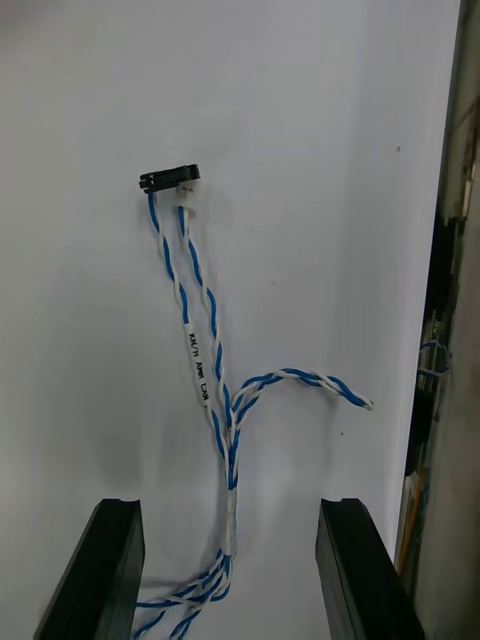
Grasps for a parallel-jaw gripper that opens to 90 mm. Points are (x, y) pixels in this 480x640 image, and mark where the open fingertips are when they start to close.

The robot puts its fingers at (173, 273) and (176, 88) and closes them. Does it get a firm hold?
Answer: Yes

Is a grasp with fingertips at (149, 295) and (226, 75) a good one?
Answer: Yes

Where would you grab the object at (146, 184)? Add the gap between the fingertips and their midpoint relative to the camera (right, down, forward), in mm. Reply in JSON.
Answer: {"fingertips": [[165, 127], [178, 239]], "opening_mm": 27, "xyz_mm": [-15, -34, 100]}

